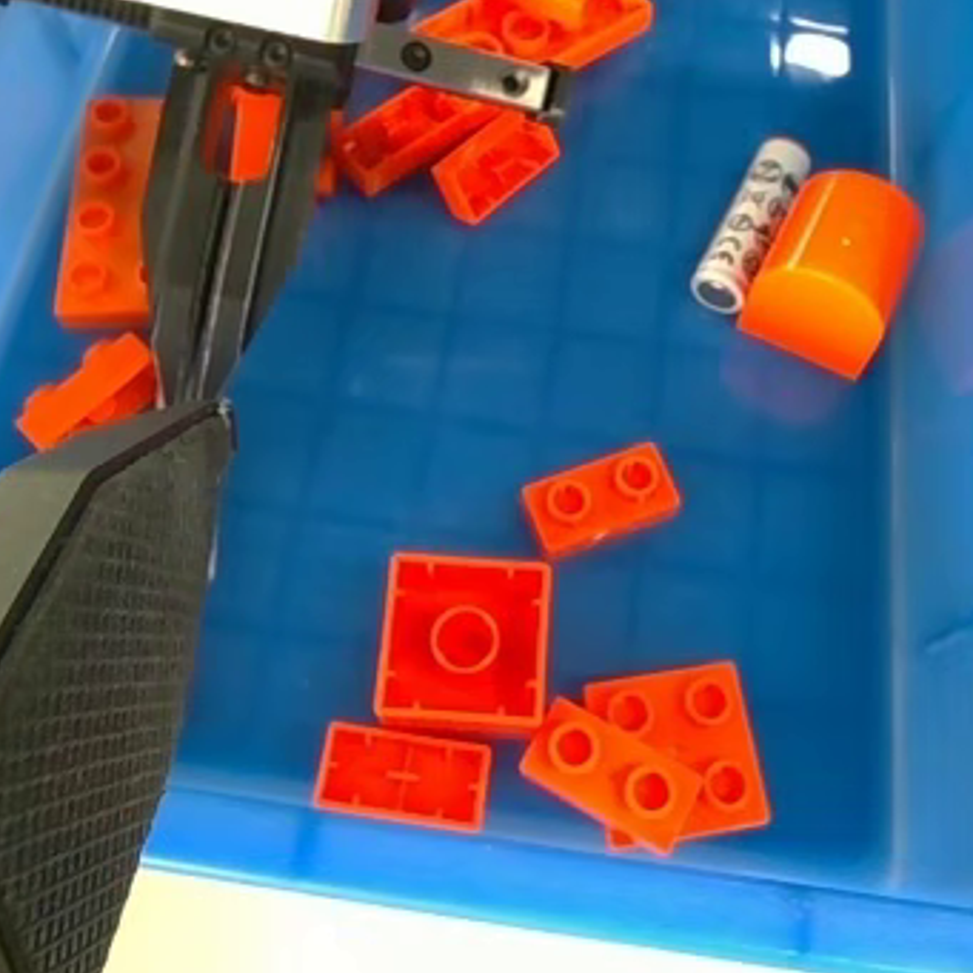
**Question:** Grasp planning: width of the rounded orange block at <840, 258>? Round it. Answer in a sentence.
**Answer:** Measured across, the rounded orange block at <840, 258> comes to 1 inch.

